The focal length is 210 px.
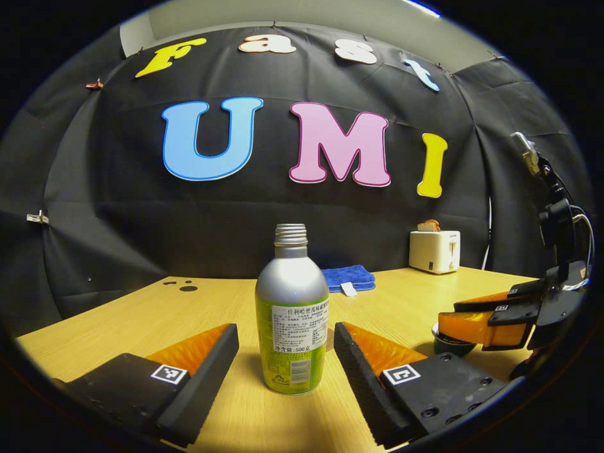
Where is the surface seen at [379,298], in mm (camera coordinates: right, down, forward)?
(188, 192, 439)

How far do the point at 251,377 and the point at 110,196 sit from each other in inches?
28.67

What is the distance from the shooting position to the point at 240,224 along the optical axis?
22.90 inches

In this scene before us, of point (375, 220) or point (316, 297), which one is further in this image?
point (375, 220)

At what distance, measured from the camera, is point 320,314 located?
150mm

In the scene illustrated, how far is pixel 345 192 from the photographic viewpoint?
0.64 m

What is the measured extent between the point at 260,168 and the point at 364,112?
446 millimetres

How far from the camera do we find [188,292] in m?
0.46

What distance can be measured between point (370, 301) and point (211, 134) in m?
0.68

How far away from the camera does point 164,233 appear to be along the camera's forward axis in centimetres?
53.4

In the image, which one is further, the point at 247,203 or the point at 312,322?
the point at 247,203

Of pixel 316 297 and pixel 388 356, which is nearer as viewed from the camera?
pixel 388 356

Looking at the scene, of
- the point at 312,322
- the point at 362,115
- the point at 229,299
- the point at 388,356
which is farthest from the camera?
the point at 362,115

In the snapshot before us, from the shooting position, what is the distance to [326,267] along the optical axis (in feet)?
2.16

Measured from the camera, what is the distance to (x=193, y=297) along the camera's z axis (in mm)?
422

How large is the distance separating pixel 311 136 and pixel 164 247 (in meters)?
0.61

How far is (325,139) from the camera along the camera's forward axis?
595mm

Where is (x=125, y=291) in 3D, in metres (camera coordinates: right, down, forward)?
(-0.602, 0.251, 0.477)

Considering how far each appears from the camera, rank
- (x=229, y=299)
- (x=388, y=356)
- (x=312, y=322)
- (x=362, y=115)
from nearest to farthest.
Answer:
(x=388, y=356) → (x=312, y=322) → (x=229, y=299) → (x=362, y=115)

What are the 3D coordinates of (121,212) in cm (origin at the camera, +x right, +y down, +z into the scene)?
(-58.6, -5.7, 48.2)

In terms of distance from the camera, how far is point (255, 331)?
29.4 centimetres

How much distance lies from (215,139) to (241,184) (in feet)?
0.61

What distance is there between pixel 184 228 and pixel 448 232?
0.87 m
